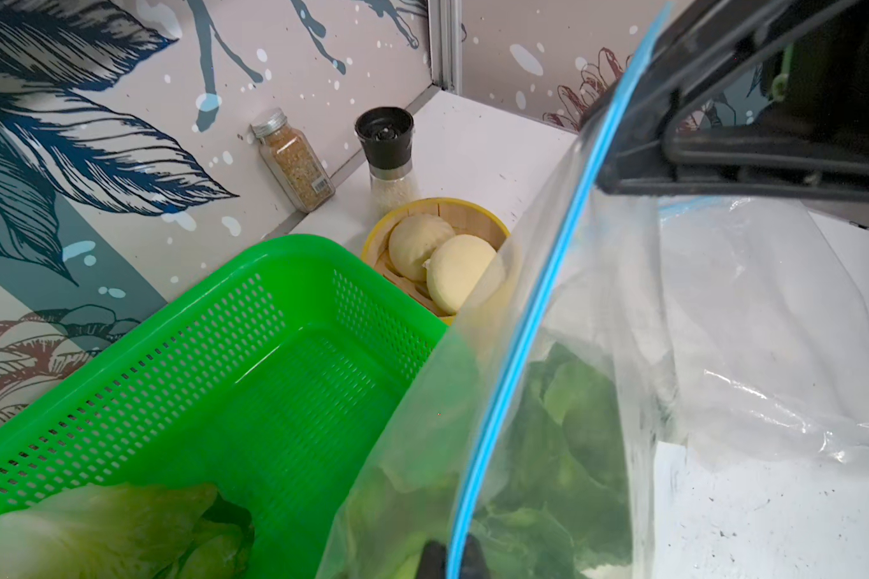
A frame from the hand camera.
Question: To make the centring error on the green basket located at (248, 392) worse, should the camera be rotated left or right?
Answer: Right.

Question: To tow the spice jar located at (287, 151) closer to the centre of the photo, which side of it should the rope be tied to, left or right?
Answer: Right.

